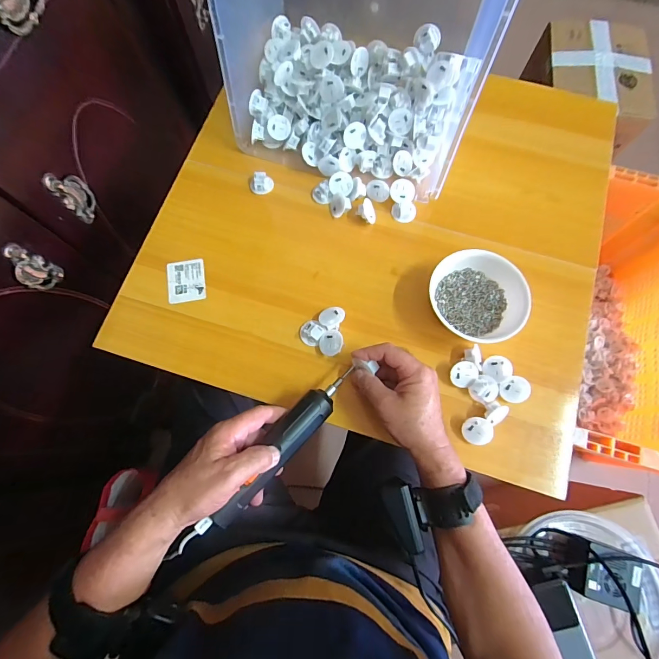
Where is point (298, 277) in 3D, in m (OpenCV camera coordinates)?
(-0.042, -0.071, 0.505)

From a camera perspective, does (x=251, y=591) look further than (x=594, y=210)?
No

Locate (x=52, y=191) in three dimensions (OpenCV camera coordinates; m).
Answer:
(-0.349, -0.175, 0.470)

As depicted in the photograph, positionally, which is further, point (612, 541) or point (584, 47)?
point (584, 47)

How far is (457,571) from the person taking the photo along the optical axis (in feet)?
1.17

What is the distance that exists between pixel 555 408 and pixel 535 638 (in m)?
0.24

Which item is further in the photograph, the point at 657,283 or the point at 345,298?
the point at 657,283

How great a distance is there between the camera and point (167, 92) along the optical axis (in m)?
0.60

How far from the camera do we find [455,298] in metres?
0.48

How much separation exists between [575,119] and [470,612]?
633 mm

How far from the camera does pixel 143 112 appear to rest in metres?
0.58

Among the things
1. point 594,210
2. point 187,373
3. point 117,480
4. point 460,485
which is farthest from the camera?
point 117,480

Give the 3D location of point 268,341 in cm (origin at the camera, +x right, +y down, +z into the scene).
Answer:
(-7.9, 1.6, 48.4)

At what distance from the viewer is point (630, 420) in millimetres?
793

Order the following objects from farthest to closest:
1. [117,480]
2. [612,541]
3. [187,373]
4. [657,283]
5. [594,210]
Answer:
[657,283], [117,480], [612,541], [594,210], [187,373]

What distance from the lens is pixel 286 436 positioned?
387 mm

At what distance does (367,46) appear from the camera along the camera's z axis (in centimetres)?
49.1

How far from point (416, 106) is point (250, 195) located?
257 mm

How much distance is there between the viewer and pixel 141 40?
1.747ft

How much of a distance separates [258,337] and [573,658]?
22.52 inches

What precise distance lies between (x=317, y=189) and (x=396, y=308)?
20.2cm

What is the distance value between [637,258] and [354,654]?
1.02 metres

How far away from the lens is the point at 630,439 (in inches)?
30.60
